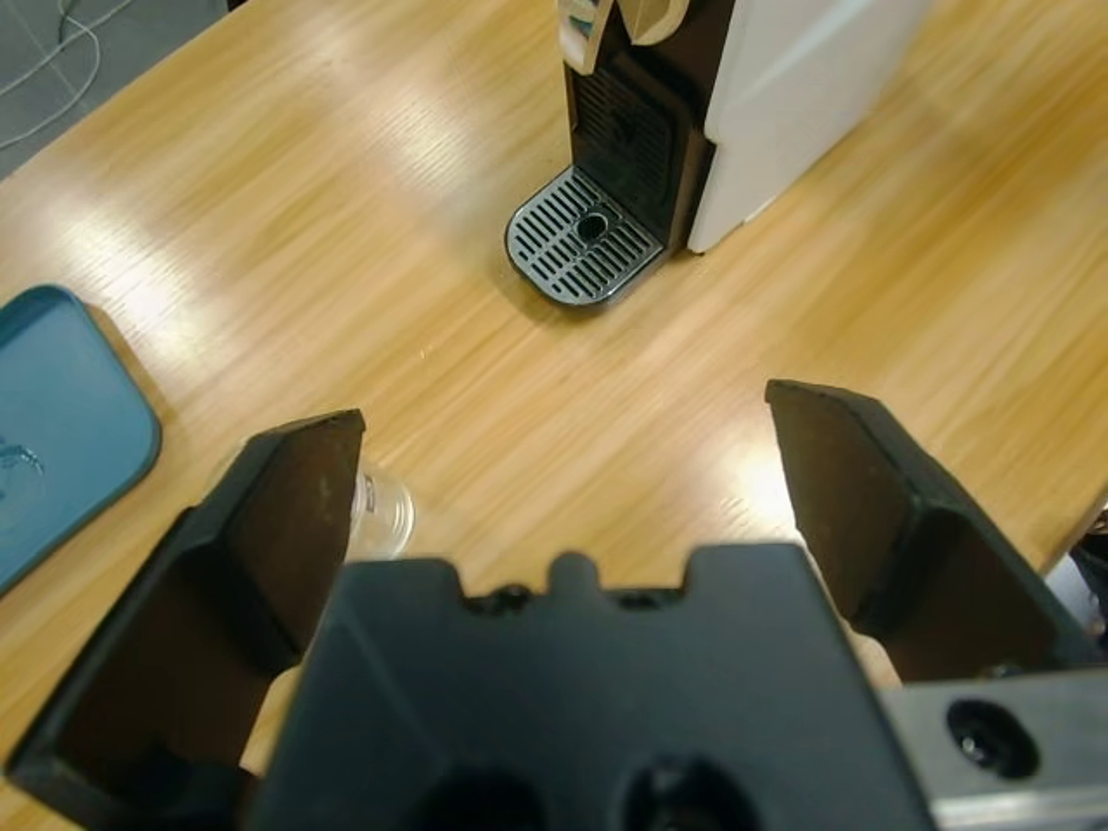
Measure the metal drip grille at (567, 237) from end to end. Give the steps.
Real size ≈ 8.2 cm
Opposite edges: (528, 201), (622, 286)
Size in pixels = √((622 − 528)² + (286 − 201)²) = 127 px
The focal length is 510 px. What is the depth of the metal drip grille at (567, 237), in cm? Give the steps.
Depth = focal length × real size ÷ size in pixels = 510 × 8.2 ÷ 127 = 32.9 cm
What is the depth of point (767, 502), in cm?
30.3
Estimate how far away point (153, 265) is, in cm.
35.3
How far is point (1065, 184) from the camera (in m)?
0.34
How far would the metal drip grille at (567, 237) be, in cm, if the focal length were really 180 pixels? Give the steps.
Depth = focal length × real size ÷ size in pixels = 180 × 8.2 ÷ 127 = 11.6 cm
